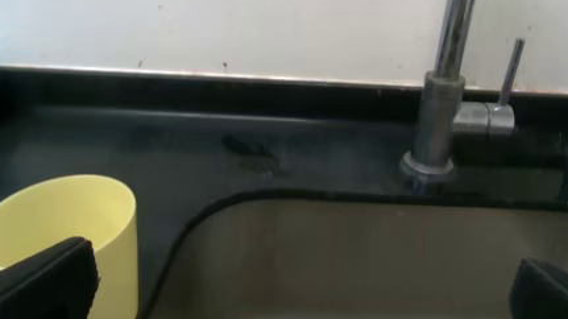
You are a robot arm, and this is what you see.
To be in line with the faucet @ (451, 77), the fingertips should slide 12.9 centimeters to the right.
The forward offset of the faucet @ (451, 77) from the gripper's fingertips along the gripper's axis is 29.9 centimeters.
